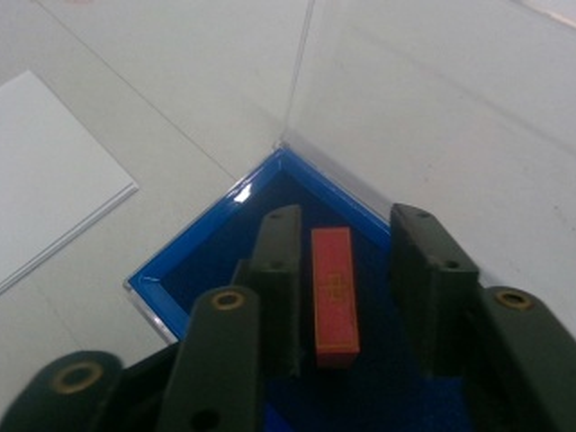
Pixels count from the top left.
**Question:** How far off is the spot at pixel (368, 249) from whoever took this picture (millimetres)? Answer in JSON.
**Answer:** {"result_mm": 144}

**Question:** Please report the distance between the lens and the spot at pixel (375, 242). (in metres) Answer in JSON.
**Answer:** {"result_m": 0.144}

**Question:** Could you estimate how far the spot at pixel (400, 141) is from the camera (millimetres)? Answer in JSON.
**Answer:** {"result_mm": 182}

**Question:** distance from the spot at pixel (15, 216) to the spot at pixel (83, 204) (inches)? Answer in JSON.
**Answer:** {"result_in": 1.2}

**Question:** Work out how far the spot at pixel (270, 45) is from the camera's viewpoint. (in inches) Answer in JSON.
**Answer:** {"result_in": 8.7}

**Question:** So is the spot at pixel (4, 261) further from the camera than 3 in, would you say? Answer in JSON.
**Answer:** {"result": true}

